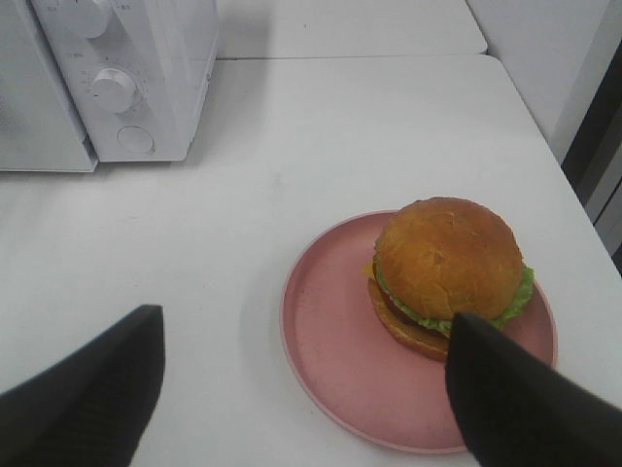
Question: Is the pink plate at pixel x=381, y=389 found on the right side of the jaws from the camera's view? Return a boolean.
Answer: true

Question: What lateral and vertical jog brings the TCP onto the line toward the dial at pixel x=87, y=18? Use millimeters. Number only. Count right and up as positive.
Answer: [-173, +79]

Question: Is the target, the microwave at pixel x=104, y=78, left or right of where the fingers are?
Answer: left

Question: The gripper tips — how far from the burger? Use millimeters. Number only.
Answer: 222

